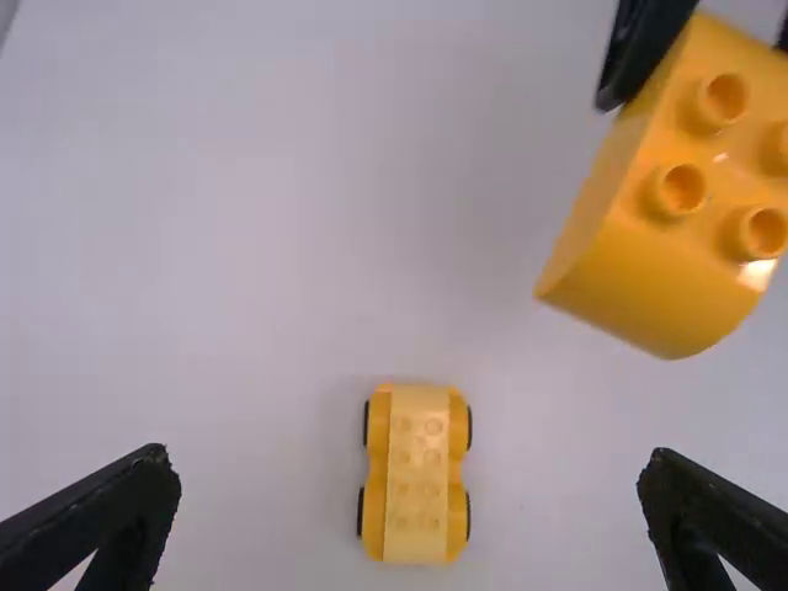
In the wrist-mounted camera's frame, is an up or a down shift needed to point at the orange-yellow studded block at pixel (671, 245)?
Seen from the hand camera, aiming at the orange-yellow studded block at pixel (671, 245) calls for a shift up.
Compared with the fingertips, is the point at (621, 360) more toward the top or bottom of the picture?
The point at (621, 360) is nearer the top of the picture than the fingertips.
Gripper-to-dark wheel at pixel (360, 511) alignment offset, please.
In the plane normal to the approach direction, the tool must move to align with the dark wheel at pixel (360, 511) by 2.5 centimeters to the left and 14.7 centimeters down.
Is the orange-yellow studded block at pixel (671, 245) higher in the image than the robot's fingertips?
Yes.
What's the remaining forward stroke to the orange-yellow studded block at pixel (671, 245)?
Along the tool axis, the orange-yellow studded block at pixel (671, 245) sits beyond the tool tip by 0.5 centimeters.
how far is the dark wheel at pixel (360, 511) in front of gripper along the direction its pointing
Counting only the direction the gripper points, the dark wheel at pixel (360, 511) is ahead of the jaw tips by 11.5 centimeters.
